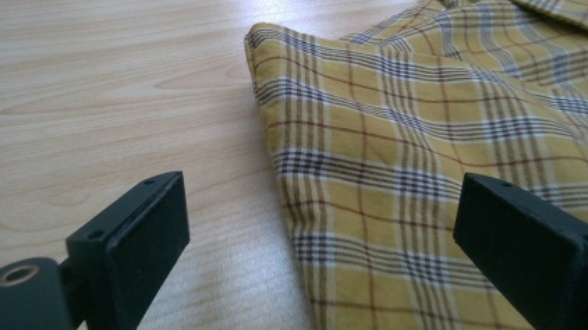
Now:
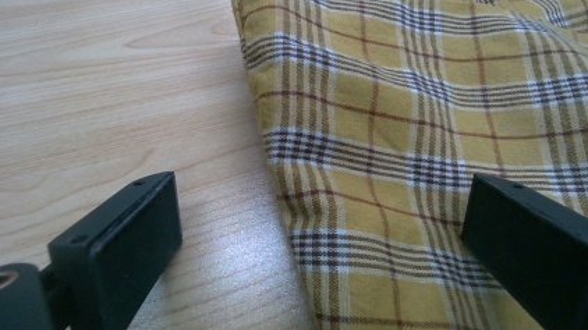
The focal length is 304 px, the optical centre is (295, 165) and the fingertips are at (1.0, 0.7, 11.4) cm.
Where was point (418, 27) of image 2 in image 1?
[395, 74]
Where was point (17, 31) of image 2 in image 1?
[66, 74]
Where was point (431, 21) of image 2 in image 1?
[405, 70]
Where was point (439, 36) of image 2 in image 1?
[413, 82]
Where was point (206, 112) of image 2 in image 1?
[222, 142]
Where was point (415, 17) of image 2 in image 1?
[393, 66]
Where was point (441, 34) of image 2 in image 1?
[414, 80]
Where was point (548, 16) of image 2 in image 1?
[503, 67]
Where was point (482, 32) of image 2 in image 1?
[447, 80]
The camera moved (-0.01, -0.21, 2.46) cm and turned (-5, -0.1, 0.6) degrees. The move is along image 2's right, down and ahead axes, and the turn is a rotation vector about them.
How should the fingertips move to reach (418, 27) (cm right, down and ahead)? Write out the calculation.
Match in image 1: (395, 74)
Lens distortion: small
Corrected for the turn = (395, 74) rotated by (5, 0.1, -0.6) degrees = (398, 43)
Disparity in x = 398 − 418 = -20 px
Pixels from centre = 398 − 295 = 103 px
Depth = (focal length × move right − pixels from centre × move ahead) ÷ disparity = (304 × (-0.01) − 103 × 2.46) ÷ (-20) = (-3.04 − 253.38) ÷ (-20) = -256.42 ÷ (-20) = 12.8 cm
Right of the camera = (x − centre x) × depth ÷ focal length = (418 − 295) × 12.8 ÷ 304 = 5.2 cm
Down from the camera = (y − centre y) × depth ÷ focal length = (27 − 165) × 12.8 ÷ 304 = -5.8 cm
Offset = (right, down, depth) − fingertips = (5.2, -5.8, 12.8) − (1.0, 0.7, 11.4) = (4.2, -6.5, 1.4) cm
Would closing now pinch that exact spot? no
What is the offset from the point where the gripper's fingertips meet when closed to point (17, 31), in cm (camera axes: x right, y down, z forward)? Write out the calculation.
Match in image 1: (66, 74)
Lens distortion: small
Corrected for the turn = (66, 74) rotated by (5, 0.1, -0.6) degrees = (59, 47)
Disparity in x = 59 − 17 = 42 px
Pixels from centre = 59 − 295 = -236 px
Depth = (focal length × move right − pixels from centre × move ahead) ÷ disparity = (304 × (-0.01) − (-236) × 2.46) ÷ 42 = (-3.04 − (-580.56)) ÷ 42 = 577.52 ÷ 42 = 13.8 cm
Right of the camera = (x − centre x) × depth ÷ focal length = (17 − 295) × 13.8 ÷ 304 = -12.6 cm
Down from the camera = (y − centre y) × depth ÷ focal length = (31 − 165) × 13.8 ÷ 304 = -6.1 cm
Offset = (right, down, depth) − fingertips = (-12.6, -6.1, 13.8) − (1.0, 0.7, 11.4) = (-13.6, -6.8, 2.4) cm
Would closing now pinch that exact spot? no
